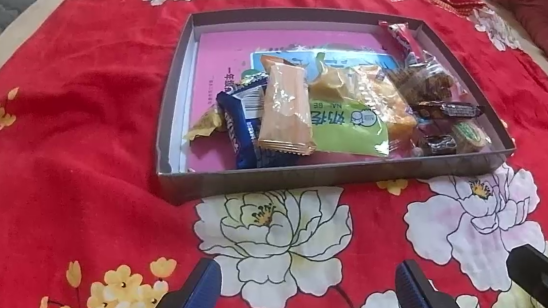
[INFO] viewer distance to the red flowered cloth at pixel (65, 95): 21 cm
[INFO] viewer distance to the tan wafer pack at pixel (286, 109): 19 cm
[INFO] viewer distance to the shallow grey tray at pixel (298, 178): 20 cm
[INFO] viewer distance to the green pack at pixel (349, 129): 21 cm
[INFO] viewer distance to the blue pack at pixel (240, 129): 20 cm
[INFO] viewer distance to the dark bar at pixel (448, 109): 23 cm
